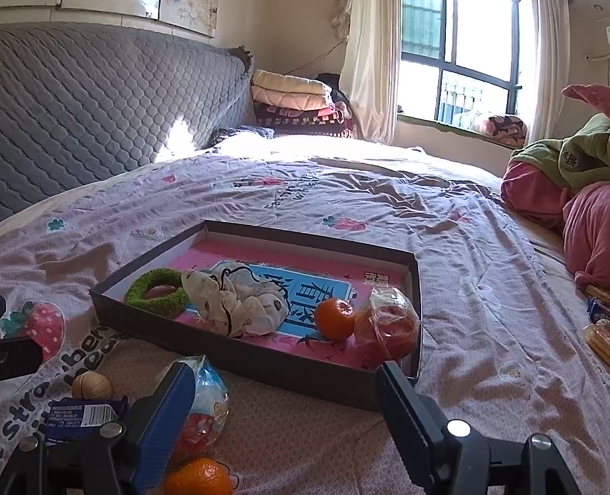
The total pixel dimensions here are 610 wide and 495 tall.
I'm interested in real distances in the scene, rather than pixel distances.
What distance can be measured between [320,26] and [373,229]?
2732mm

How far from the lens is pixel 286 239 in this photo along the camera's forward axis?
0.423 meters

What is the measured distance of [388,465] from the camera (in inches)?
6.04

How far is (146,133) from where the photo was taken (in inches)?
38.61

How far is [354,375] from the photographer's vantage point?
0.190 metres

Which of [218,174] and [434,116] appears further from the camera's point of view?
[434,116]

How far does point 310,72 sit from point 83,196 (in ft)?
8.185

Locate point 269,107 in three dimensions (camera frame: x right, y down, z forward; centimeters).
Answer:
(-21.7, -92.9, 189.4)

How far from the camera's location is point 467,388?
0.220 m

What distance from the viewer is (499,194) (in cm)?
87.4

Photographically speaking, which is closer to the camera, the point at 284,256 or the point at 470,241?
the point at 284,256

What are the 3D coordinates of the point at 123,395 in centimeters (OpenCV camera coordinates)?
(-13.6, 10.7, 18.3)

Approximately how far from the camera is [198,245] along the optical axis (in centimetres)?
42.7

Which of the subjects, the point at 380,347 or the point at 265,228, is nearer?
the point at 380,347

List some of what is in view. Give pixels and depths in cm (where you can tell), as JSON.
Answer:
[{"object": "walnut", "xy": [91, 386], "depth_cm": 16.6}, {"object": "red wrapped snack", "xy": [386, 328], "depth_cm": 20.4}, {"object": "white cloth pouch", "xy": [240, 306], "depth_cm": 22.9}, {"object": "grey padded headboard", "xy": [38, 124]}, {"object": "dark shallow box", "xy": [240, 362], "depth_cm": 21.5}, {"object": "green ring", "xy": [154, 291]}]

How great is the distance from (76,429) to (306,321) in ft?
0.712

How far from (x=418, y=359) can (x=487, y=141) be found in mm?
2997

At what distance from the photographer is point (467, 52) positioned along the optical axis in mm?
2675
